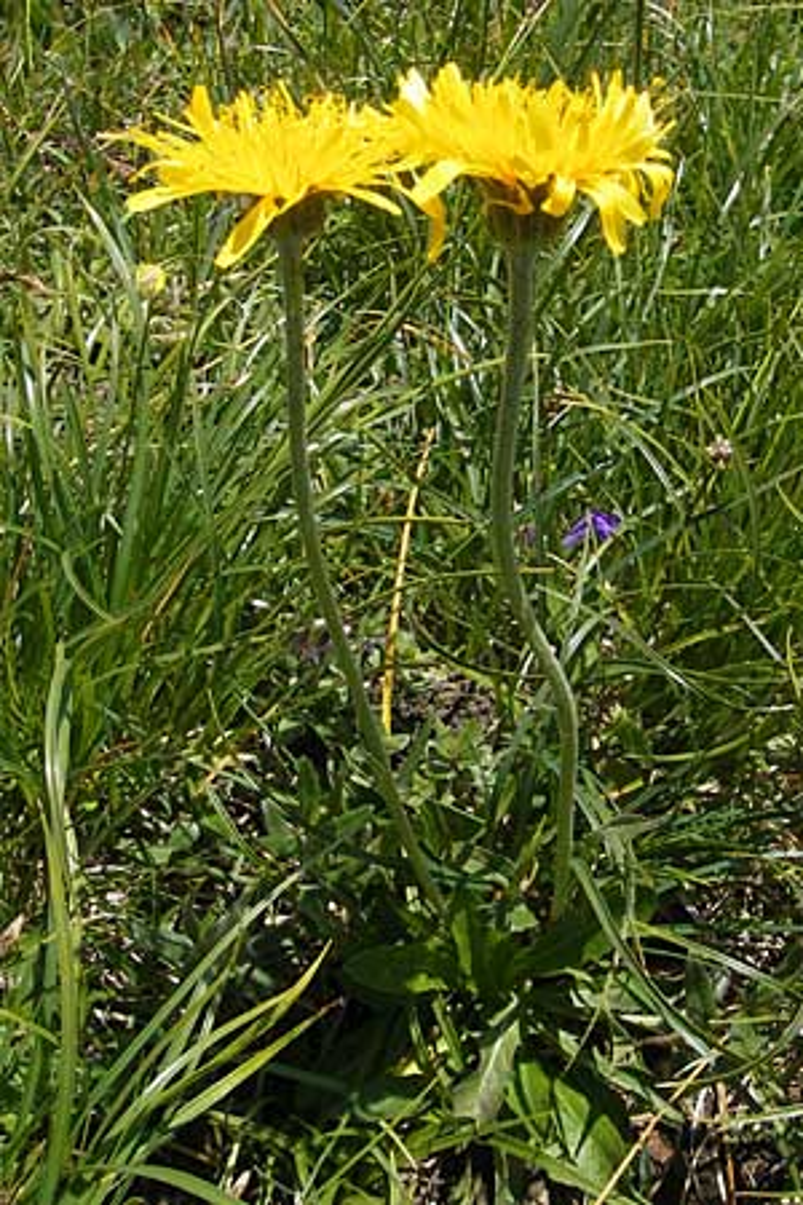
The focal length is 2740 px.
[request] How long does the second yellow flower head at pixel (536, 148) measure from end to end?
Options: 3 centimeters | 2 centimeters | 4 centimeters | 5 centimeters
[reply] 5 centimeters
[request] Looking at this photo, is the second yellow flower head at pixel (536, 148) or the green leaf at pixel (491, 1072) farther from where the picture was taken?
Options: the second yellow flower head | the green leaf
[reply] the green leaf
